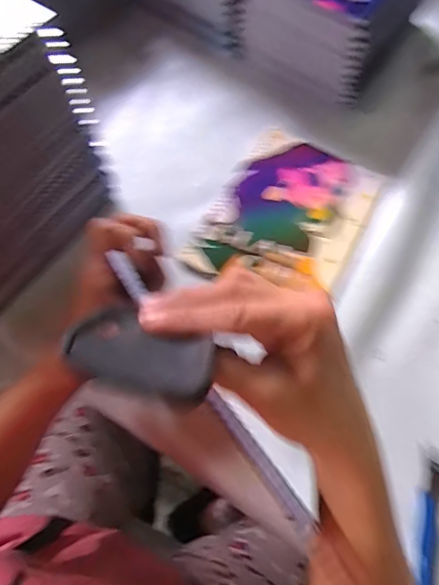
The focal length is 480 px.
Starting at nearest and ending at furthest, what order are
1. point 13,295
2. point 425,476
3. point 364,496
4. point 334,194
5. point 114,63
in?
point 364,496 < point 425,476 < point 13,295 < point 334,194 < point 114,63

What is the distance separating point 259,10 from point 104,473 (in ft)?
1.815

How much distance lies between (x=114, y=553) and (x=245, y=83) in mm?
523

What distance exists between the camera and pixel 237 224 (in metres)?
0.482

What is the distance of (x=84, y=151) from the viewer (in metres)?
0.414

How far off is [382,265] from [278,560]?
13.31 inches

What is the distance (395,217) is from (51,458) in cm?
45.8

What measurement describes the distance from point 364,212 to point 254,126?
0.539ft

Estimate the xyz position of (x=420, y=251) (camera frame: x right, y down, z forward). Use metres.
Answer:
(0.203, -0.042, 0.479)

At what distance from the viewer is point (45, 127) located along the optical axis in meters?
0.358

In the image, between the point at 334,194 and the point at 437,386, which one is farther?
the point at 334,194

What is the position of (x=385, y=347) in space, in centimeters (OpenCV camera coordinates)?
(15.3, 5.0, 44.3)

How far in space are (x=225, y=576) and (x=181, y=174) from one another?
42.7 centimetres

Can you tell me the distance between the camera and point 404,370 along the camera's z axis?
437 millimetres

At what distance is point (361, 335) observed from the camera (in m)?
0.445

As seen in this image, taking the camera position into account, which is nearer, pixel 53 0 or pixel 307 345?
pixel 307 345

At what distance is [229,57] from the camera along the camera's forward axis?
22.35 inches

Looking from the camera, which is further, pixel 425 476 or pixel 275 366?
pixel 425 476

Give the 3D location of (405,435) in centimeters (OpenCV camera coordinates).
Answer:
(15.8, 12.0, 41.1)

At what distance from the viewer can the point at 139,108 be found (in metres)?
0.534

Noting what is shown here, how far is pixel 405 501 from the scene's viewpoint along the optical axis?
38.7 centimetres

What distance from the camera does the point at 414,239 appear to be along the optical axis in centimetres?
48.2

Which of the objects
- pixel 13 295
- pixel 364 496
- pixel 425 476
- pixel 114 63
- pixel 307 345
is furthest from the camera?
pixel 114 63
